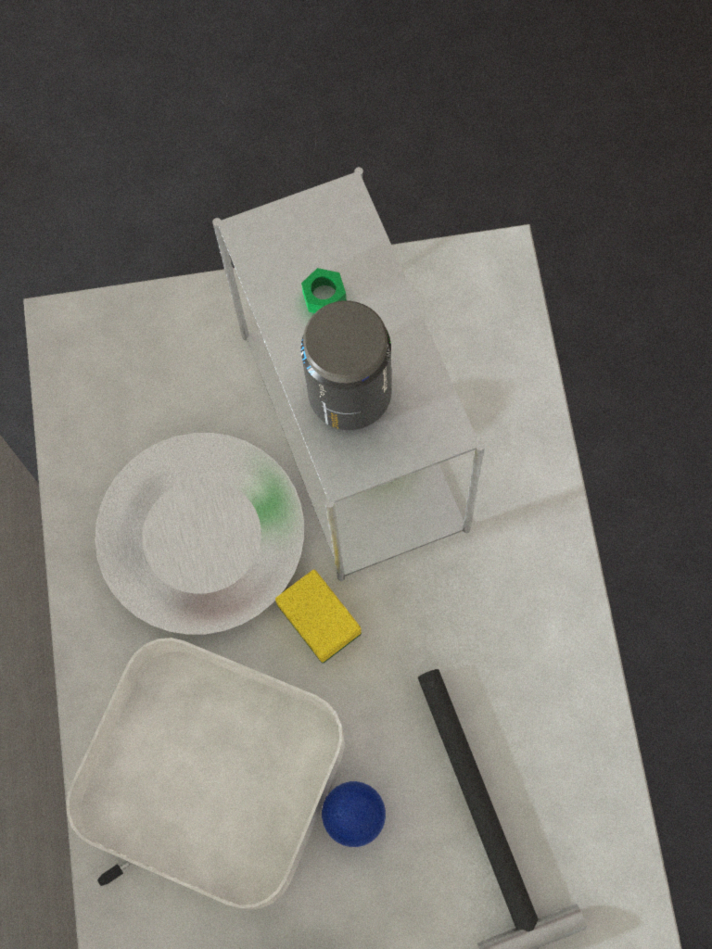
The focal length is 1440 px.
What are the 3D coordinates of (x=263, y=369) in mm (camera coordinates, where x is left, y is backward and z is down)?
(108, -1684, -123)

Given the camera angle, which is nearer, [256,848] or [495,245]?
[256,848]

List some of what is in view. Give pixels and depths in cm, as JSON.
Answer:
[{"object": "hammer", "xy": [494, 835], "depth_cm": 149.3}, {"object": "plug", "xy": [112, 874], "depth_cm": 150.4}]

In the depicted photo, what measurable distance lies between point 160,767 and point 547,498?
1.714 feet

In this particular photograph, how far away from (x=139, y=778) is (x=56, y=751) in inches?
28.08

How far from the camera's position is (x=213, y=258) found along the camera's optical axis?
2553 mm

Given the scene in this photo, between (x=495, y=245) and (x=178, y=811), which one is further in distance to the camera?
(x=495, y=245)

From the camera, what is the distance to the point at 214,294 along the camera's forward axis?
1.72 metres

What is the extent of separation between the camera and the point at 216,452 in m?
1.64

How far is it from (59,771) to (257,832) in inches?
30.78

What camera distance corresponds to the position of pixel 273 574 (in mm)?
1597

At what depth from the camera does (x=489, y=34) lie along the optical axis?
2.68 metres

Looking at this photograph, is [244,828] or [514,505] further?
[514,505]

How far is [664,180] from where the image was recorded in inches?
101.42

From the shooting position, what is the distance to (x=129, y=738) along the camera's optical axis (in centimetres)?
155.7

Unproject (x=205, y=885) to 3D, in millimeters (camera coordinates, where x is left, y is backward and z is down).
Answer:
(158, -1507, 431)

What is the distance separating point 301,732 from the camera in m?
1.55

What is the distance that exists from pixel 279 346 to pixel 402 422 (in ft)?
0.47
